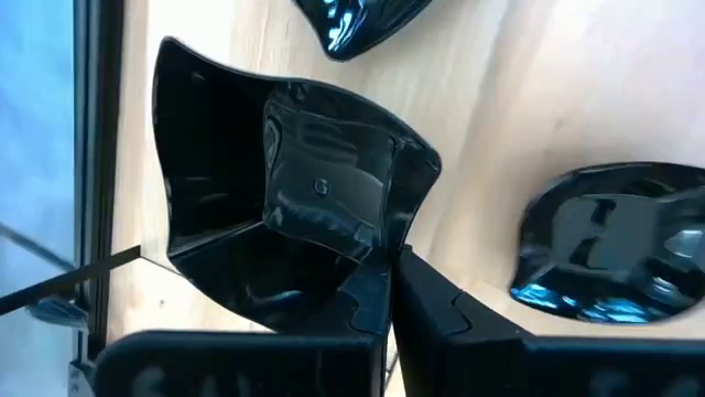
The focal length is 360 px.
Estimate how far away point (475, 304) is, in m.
0.068
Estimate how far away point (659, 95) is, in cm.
17.3
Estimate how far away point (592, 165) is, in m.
0.188
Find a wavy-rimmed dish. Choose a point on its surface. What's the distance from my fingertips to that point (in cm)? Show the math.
Where the fingertips would meet: pixel (388, 264), depth ≈ 11.0 cm
Wavy-rimmed dish: pixel (617, 248), depth ≈ 17.4 cm
Forward = object depth - fingertip depth = 17.4 - 11.0 = 6.4 cm
Right of the fingertips ≈ 11.9 cm
Down from the fingertips ≈ 0.4 cm
Distance = √(forward² + right² + down²) = √(6.4² + 11.9² + 0.4²) = 13.5 cm
